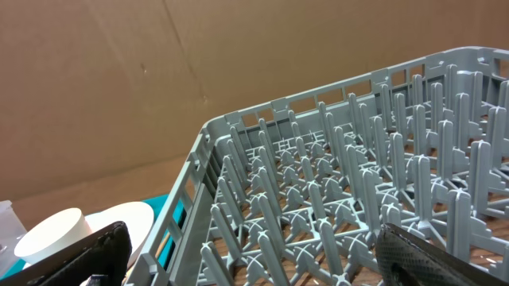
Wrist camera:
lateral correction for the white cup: left
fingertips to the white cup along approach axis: 6.9 inches
